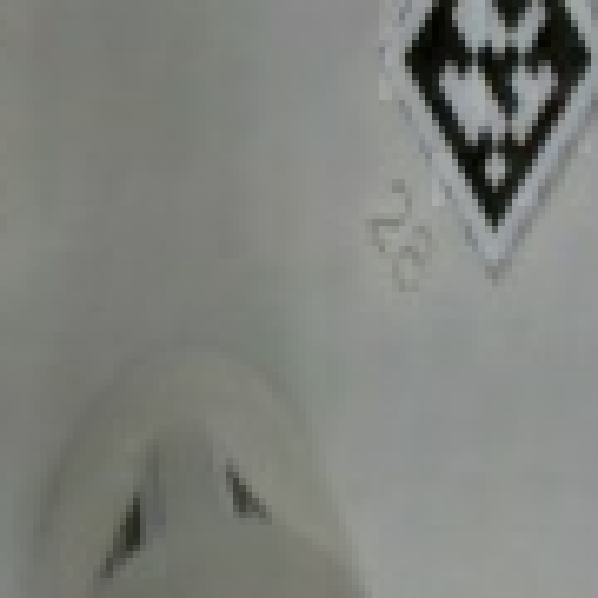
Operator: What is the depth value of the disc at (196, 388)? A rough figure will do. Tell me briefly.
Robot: The disc at (196, 388) sits 14 centimetres from the camera.
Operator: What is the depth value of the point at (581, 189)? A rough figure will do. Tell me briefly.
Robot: The point at (581, 189) sits 15 centimetres from the camera.
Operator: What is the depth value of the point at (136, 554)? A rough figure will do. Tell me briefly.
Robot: The point at (136, 554) sits 10 centimetres from the camera.
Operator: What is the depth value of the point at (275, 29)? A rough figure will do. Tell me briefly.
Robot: The point at (275, 29) sits 15 centimetres from the camera.
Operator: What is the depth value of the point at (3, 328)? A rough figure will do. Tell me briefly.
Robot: The point at (3, 328) sits 14 centimetres from the camera.
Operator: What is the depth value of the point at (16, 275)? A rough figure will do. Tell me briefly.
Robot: The point at (16, 275) sits 14 centimetres from the camera.
